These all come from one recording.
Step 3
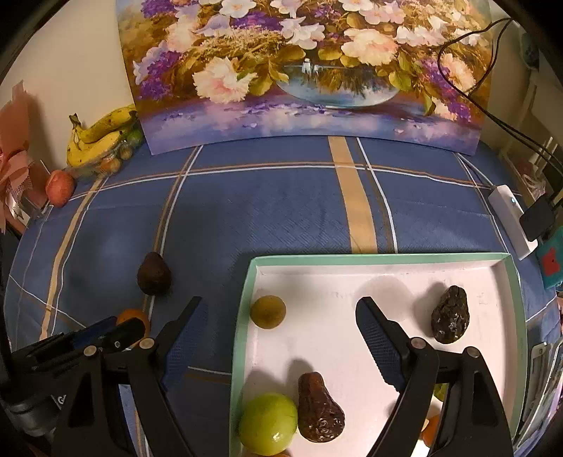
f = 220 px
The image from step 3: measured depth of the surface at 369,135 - 0.273 m
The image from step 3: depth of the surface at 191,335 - 0.088 m
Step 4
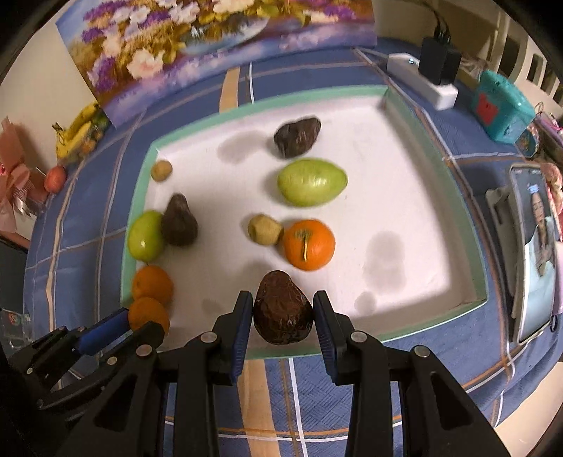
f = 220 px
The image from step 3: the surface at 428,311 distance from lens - 0.154 m
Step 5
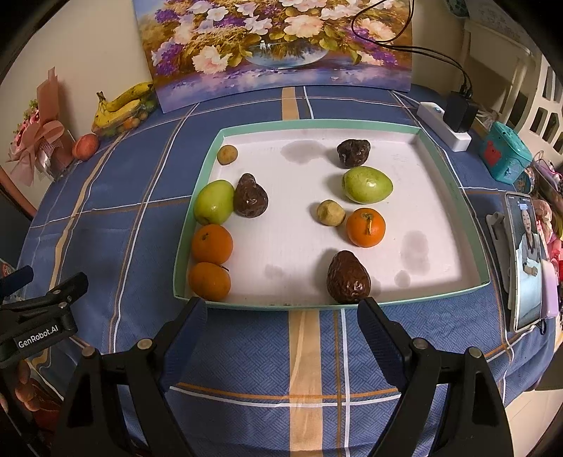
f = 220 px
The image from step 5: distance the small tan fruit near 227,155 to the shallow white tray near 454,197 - 0.281 m
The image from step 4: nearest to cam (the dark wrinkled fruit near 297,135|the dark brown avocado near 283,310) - The dark brown avocado
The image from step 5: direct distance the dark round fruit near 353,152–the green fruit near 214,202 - 0.156 m
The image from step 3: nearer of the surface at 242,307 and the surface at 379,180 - The surface at 242,307
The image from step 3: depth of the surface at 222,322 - 0.168 m
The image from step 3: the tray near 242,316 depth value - 0.145 m
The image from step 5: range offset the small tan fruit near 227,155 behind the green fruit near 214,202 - 0.056 m
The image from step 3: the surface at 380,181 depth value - 0.227 m
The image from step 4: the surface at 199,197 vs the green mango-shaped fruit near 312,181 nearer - The green mango-shaped fruit near 312,181
